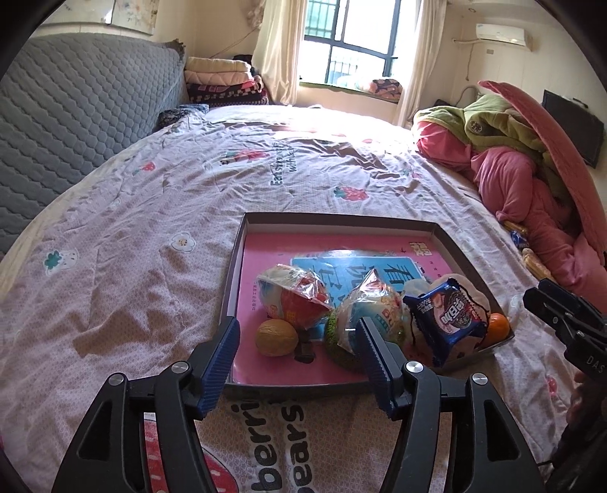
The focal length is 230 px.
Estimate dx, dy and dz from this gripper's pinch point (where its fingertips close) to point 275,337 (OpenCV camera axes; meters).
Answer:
(-0.019, 0.024, 0.042)

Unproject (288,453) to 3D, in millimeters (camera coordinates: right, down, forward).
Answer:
(-8, 138, 125)

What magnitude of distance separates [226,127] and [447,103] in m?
3.18

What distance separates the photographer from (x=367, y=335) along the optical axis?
9.8cm

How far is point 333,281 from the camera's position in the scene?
10.22 inches

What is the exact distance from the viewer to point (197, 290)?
9.06 inches

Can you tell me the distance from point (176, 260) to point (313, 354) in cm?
18.6

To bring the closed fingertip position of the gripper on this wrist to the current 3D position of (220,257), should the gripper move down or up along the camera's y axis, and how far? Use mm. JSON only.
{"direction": "up", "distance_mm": 38}

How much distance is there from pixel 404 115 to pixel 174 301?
10.114 feet

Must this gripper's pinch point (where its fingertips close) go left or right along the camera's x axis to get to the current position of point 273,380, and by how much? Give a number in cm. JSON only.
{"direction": "left", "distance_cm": 2.1}

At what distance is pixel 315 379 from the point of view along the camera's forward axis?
0.17 meters

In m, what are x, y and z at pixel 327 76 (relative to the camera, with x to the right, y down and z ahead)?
(0.396, -2.632, 2.580)

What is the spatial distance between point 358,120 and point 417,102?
6.135 ft

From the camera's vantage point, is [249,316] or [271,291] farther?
[249,316]

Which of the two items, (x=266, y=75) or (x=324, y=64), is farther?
(x=324, y=64)

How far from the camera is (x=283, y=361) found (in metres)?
0.18

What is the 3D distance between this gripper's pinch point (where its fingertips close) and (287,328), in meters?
0.05

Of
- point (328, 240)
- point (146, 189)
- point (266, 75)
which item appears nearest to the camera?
point (328, 240)

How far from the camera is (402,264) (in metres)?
0.29

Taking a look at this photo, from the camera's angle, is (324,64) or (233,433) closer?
(233,433)

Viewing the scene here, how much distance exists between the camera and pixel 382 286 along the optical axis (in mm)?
176

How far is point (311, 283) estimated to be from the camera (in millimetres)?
189

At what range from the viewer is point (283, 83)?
1926mm

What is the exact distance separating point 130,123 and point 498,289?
1.25 metres

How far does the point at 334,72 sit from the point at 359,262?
3554 mm

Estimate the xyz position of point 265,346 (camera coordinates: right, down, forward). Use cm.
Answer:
(-2.7, 6.7, 17.2)

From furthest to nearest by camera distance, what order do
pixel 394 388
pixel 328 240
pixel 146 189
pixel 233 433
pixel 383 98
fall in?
pixel 383 98 > pixel 146 189 > pixel 328 240 > pixel 233 433 > pixel 394 388
